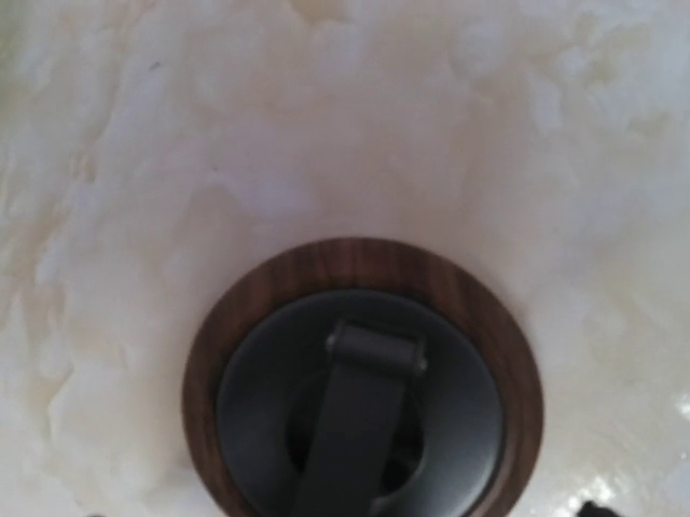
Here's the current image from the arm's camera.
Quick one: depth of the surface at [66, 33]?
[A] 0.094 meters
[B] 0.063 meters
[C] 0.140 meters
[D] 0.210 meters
C
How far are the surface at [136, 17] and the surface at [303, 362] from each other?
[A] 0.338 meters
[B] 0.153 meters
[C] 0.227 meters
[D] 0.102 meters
D
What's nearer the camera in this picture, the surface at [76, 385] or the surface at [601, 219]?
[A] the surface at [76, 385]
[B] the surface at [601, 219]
B
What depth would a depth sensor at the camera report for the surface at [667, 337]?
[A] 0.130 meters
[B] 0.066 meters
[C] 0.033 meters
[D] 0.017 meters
A
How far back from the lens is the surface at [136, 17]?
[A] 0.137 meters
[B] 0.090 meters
A
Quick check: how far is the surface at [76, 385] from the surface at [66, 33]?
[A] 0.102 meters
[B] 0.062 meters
A
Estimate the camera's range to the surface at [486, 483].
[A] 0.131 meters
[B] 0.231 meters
A
